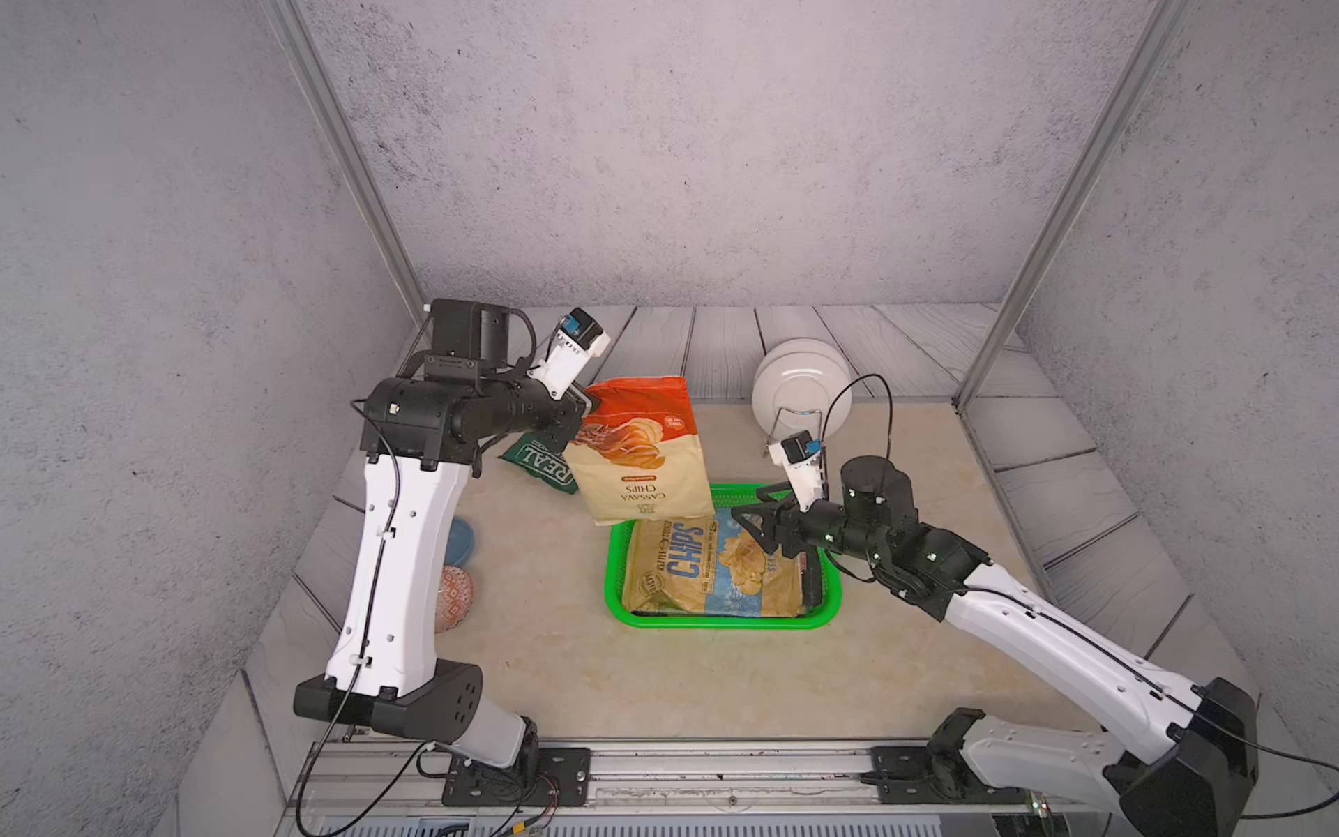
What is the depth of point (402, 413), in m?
0.41
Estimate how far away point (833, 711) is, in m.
0.81
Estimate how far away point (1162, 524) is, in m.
0.76
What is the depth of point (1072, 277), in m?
0.92
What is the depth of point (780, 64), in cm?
77.2
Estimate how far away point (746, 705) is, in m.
0.81
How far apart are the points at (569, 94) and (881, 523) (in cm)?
76.4
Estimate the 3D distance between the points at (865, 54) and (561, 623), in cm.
99.7
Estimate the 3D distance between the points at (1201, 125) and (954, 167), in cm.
29.9
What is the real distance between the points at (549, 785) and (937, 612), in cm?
57.8
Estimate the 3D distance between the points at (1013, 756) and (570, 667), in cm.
61.3
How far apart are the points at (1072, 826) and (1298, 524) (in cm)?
47.1
